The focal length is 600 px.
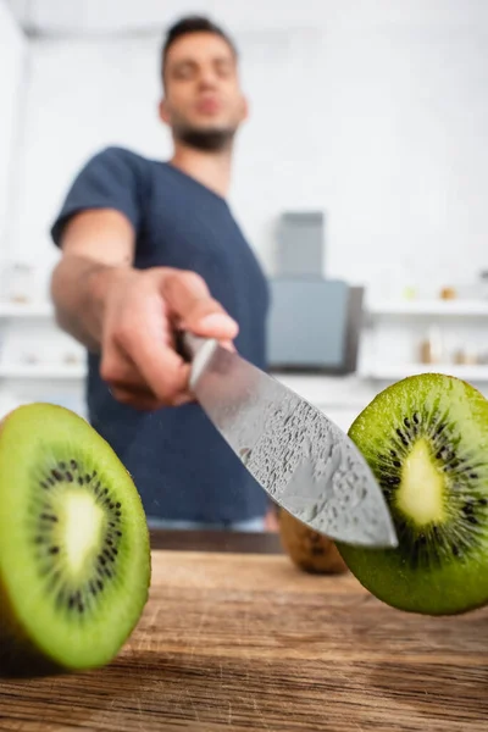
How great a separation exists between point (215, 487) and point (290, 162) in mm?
2387

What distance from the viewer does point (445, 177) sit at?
2961 millimetres

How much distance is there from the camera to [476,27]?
2971 mm

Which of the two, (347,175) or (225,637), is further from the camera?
(347,175)

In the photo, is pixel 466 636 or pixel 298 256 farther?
pixel 298 256

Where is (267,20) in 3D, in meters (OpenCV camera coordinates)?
(0.12, -1.73, 3.01)

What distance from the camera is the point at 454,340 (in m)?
2.82

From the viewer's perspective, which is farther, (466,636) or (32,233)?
(32,233)

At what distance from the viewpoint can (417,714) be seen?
0.25 m

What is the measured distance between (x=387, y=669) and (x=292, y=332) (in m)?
2.32

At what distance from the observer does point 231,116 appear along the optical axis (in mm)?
1543

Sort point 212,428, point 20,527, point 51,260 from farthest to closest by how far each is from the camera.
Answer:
point 51,260
point 212,428
point 20,527

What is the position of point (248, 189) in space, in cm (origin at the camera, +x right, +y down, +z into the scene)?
(2, -88, 302)

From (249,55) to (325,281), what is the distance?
140 cm

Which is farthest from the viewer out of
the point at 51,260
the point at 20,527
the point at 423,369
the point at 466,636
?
the point at 51,260

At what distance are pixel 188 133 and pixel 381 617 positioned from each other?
4.45 feet

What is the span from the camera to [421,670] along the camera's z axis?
306 mm

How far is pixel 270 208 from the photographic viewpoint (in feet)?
9.87

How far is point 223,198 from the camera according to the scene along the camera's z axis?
53.9 inches

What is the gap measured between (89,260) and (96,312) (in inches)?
4.2

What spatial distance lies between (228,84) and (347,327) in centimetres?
140

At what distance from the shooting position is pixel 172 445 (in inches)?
36.1

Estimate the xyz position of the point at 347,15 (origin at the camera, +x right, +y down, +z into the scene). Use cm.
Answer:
(50, -171, 294)
